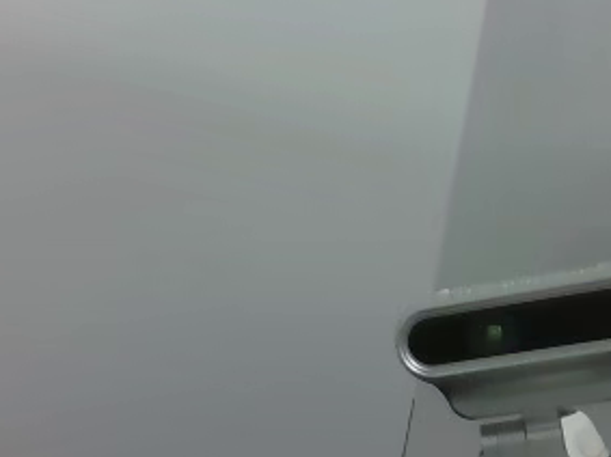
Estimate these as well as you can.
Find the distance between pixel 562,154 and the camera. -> ~113.7 cm.
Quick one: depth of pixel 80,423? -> ~92.0 cm.
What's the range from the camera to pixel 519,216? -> ~112.0 cm.
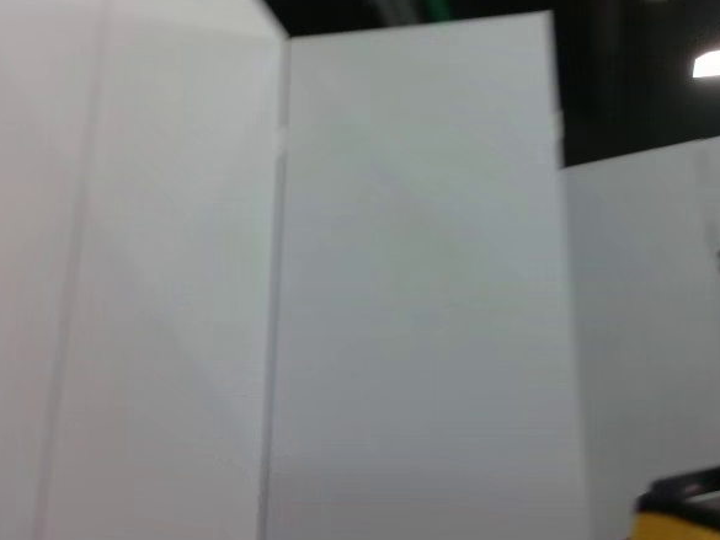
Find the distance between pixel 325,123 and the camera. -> ~104.6 cm.
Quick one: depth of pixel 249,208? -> ~95.3 cm.
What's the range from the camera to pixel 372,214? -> ~100.7 cm.
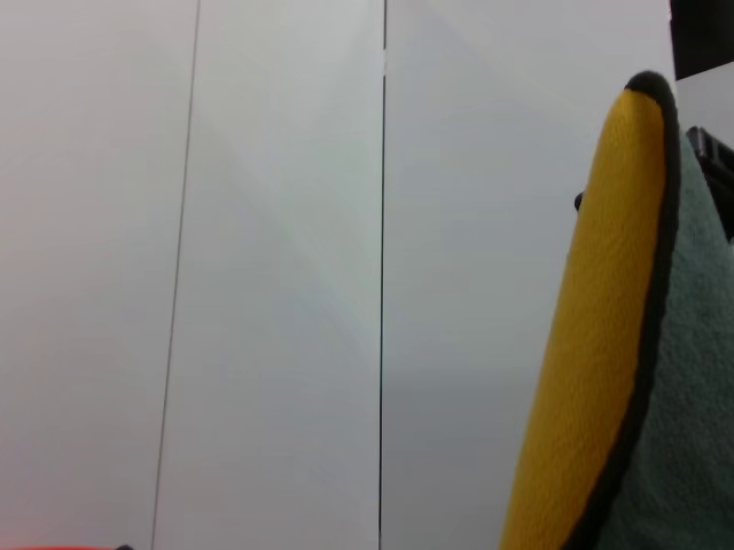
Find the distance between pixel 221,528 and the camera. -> ~62.5 cm.
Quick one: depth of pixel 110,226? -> ~58.9 cm.
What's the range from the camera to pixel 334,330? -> ~81.9 cm.
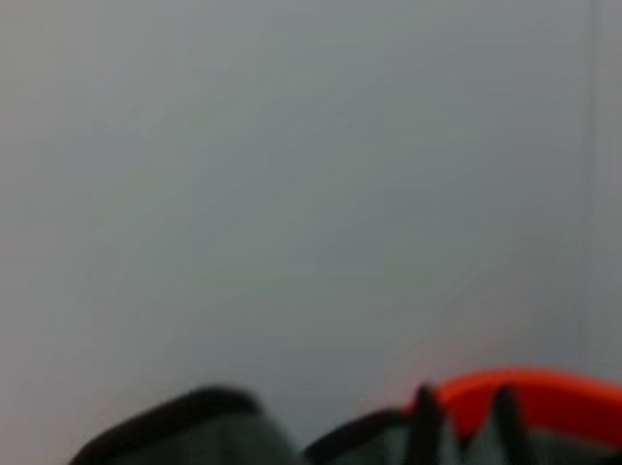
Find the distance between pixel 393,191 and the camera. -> ~34.2 cm.
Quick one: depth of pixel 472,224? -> ~38.1 cm.
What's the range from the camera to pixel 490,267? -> ~39.6 cm.
